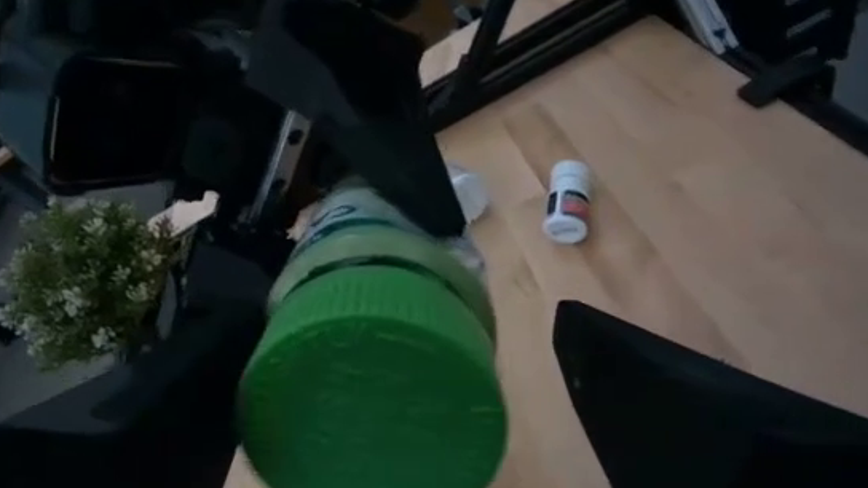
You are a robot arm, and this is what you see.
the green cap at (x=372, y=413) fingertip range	3.3 centimetres
